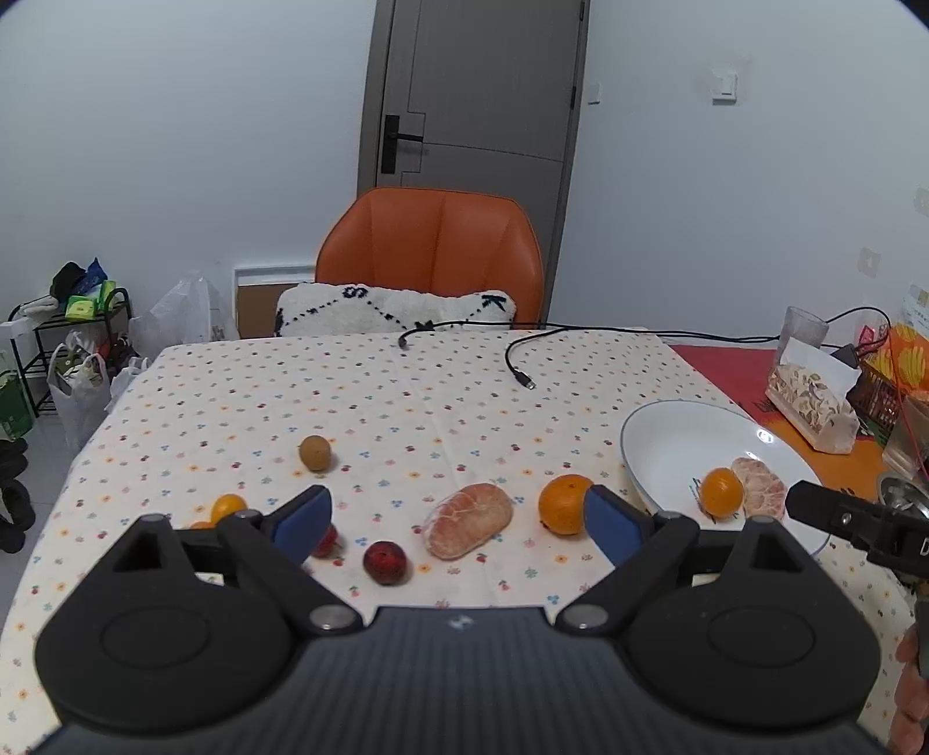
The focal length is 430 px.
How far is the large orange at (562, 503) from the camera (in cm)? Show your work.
Physical size ~ 4.1 cm
Edge pixels: (556, 534), (569, 474)
Size in pixels = sqrt((569 - 556)**2 + (534 - 474)**2) = 61 px
Depth = focal length * physical size / size in pixels = 430 * 4.1 / 61 = 28.9 cm
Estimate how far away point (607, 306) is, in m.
1.537
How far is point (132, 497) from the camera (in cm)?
24.8
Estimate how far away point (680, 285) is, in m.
1.157
